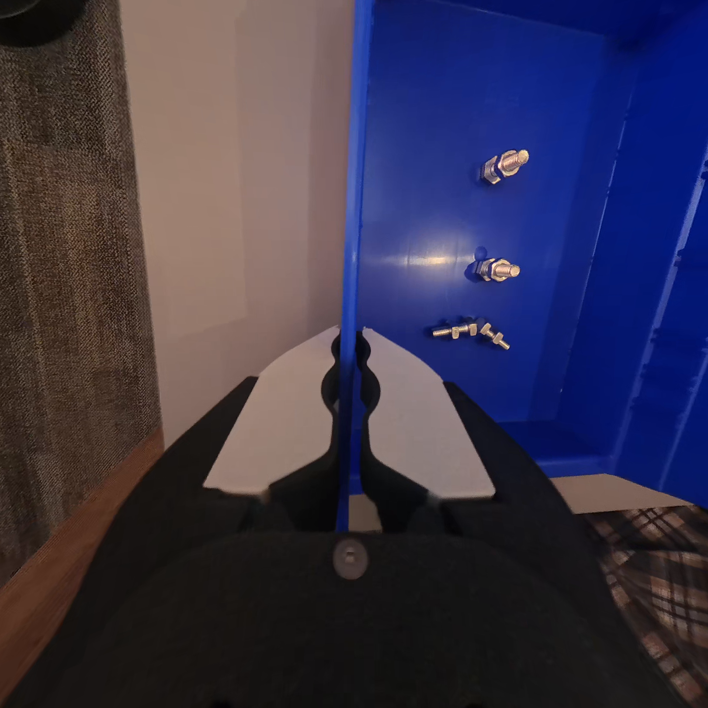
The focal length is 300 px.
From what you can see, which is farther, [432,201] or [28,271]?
[28,271]

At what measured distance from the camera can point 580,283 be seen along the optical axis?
219mm

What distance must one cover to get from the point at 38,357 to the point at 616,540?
1.327m

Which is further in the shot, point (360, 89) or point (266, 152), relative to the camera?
point (266, 152)

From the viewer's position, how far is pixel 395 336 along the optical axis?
20.8 cm

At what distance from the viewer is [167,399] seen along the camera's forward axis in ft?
0.650

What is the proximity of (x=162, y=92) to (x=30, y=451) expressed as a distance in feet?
4.097

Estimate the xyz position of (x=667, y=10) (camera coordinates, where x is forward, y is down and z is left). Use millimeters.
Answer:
(160, -185, -169)

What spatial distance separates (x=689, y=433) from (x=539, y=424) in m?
0.084

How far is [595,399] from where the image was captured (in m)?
0.216

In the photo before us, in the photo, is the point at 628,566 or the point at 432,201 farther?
the point at 628,566

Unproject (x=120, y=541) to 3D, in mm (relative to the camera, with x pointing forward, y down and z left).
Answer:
(54, 34, 43)

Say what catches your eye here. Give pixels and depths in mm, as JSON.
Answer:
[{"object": "blue bin", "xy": [440, 115], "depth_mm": 176}]

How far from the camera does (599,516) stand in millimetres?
380

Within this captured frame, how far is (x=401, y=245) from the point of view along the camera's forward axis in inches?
7.56

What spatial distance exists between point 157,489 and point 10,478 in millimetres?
1385

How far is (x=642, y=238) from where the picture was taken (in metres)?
0.186

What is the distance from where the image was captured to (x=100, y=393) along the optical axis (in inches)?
35.44
